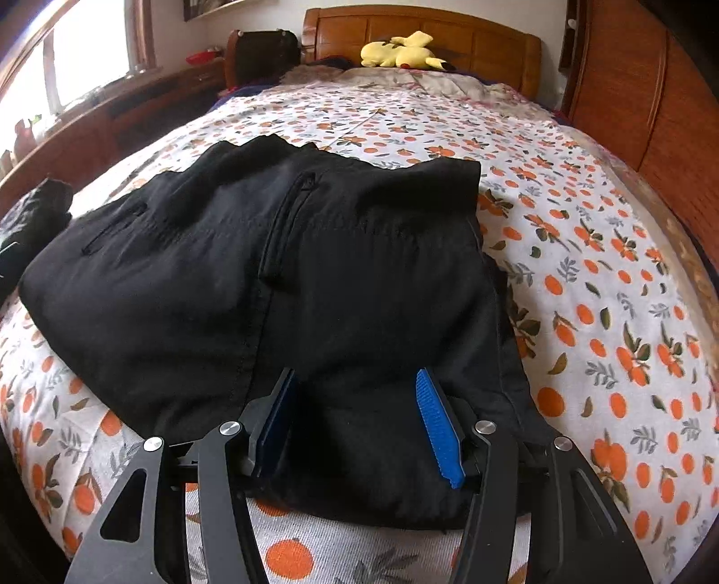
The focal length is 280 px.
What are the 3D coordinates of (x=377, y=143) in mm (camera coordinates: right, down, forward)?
(27, -254, 379)

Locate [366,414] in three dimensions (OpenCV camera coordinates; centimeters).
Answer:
(0.3, 4.7, 11.3)

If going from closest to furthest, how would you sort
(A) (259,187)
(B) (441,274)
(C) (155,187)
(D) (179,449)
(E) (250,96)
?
(D) (179,449) → (B) (441,274) → (A) (259,187) → (C) (155,187) → (E) (250,96)

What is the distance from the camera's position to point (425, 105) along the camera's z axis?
60.9cm

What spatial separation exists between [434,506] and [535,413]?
61mm

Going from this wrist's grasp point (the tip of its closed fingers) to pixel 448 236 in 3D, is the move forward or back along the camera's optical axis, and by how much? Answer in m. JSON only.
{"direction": "forward", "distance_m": 0.038}

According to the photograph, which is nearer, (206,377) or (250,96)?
(206,377)

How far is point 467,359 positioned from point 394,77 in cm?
143.0

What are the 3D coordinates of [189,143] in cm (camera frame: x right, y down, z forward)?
(-36.6, -34.6, 43.2)

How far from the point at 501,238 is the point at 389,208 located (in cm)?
12.5

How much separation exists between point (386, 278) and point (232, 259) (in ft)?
0.285

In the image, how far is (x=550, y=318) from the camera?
0.577ft

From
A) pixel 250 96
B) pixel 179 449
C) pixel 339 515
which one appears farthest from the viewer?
pixel 250 96

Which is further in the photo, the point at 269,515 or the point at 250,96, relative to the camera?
the point at 250,96

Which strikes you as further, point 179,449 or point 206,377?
point 206,377

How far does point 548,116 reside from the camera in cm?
82.3

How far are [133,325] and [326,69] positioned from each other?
1.641m

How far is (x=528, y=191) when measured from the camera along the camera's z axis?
0.997ft

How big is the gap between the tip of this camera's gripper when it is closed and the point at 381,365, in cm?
1.4

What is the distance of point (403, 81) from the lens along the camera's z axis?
3.180 ft

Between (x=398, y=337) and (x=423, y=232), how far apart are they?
75 mm

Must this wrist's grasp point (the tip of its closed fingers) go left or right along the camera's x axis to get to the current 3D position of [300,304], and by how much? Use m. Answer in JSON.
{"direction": "left", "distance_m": 0.031}

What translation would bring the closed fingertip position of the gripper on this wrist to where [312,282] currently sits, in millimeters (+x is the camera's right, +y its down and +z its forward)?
(-25, -48, 10)

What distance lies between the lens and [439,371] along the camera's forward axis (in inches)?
4.80

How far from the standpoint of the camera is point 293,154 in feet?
0.904

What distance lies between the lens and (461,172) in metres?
0.225

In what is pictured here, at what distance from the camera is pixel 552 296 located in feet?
0.620
